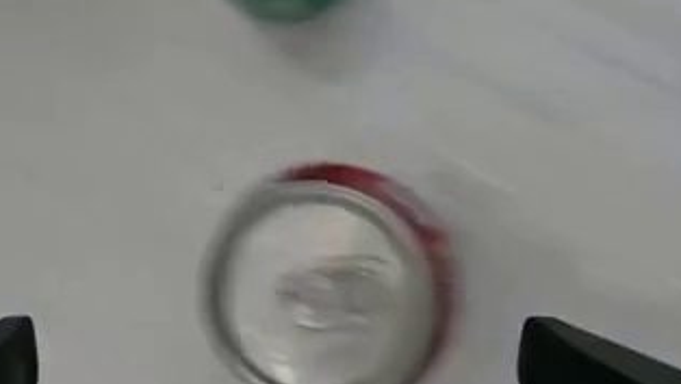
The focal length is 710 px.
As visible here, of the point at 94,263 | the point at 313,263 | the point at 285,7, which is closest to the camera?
the point at 313,263

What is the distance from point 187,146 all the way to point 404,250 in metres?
0.163

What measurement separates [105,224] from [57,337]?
2.37 inches

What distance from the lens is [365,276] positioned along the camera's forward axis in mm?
170

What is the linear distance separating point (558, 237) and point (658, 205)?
0.116 ft

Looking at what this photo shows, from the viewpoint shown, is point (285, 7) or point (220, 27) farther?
point (220, 27)

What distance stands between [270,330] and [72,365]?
18.3 centimetres

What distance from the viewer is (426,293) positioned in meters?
0.170

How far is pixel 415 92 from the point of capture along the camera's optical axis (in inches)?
11.45

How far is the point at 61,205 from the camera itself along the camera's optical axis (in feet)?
1.034

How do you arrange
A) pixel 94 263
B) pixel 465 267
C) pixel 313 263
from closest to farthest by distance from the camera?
pixel 313 263
pixel 465 267
pixel 94 263

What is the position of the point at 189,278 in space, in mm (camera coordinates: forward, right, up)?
(304, -67, -38)

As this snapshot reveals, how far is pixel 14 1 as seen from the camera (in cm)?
32.0

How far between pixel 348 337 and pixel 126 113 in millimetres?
185

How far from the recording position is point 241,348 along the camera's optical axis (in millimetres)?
174

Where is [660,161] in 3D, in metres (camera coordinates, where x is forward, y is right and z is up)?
(0.278, 0.114, 0.010)

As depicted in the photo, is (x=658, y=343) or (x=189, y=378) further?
(x=189, y=378)

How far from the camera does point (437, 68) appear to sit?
290mm

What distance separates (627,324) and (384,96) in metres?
0.125

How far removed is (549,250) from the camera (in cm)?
28.3

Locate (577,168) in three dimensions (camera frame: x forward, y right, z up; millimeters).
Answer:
(282, 87, 8)

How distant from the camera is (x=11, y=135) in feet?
1.049

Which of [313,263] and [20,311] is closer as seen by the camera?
[313,263]
